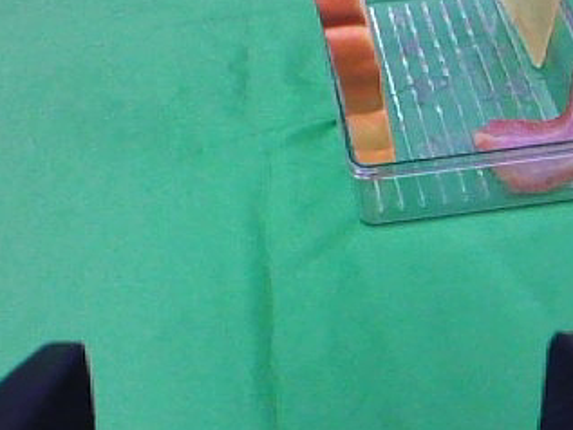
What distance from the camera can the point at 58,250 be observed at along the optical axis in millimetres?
450

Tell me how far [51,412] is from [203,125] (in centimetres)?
39.9

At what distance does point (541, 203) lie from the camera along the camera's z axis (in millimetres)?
446

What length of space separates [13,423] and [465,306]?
0.337m

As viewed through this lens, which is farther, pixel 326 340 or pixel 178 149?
pixel 178 149

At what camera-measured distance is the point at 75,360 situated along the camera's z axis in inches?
4.42

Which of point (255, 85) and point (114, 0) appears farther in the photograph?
point (114, 0)

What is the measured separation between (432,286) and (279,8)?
0.735 feet

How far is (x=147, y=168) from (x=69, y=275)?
2.89 inches

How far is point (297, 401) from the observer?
390 mm

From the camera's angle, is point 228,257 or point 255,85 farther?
point 255,85

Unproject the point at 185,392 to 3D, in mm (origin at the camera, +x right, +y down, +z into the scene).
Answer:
(-44, 77, 397)

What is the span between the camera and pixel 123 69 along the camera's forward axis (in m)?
0.529

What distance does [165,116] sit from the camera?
0.502 m

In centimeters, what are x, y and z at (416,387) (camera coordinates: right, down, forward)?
(5.7, 7.5, 39.0)

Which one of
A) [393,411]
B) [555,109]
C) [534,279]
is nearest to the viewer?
[393,411]

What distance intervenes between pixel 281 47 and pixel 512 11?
140 millimetres

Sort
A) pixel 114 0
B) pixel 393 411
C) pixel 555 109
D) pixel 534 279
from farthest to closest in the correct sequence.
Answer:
pixel 114 0
pixel 555 109
pixel 534 279
pixel 393 411

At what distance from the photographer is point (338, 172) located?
0.468 m

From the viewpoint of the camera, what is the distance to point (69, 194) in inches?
18.56

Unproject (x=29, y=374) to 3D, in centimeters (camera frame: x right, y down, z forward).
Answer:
(-3.0, 1.8, 10.6)

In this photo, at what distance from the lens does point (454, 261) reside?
1.407ft

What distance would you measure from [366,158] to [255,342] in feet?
0.361
